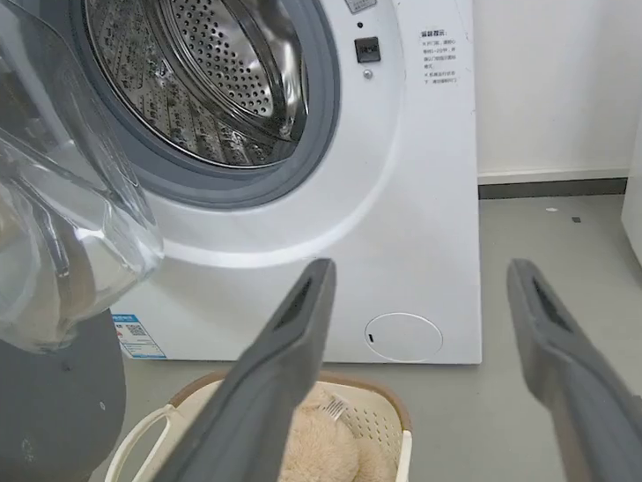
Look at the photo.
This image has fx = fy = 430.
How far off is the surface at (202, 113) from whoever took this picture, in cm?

86.0 centimetres.

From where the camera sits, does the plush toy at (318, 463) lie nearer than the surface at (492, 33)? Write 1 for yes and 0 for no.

1

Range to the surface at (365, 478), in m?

0.513 metres.

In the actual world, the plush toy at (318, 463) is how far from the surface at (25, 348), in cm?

33.5 centimetres.

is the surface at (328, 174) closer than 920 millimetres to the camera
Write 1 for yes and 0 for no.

1

